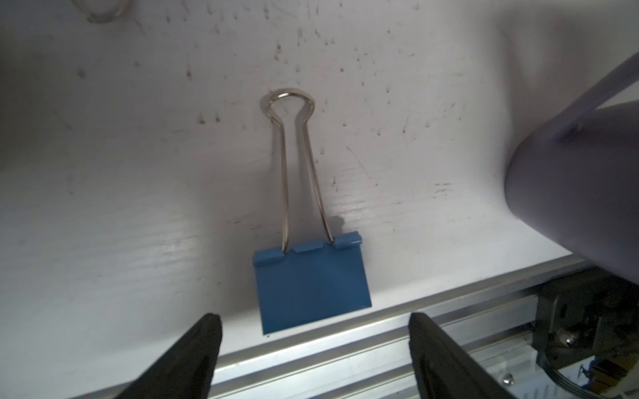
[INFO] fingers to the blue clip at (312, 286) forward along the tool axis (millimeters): 12
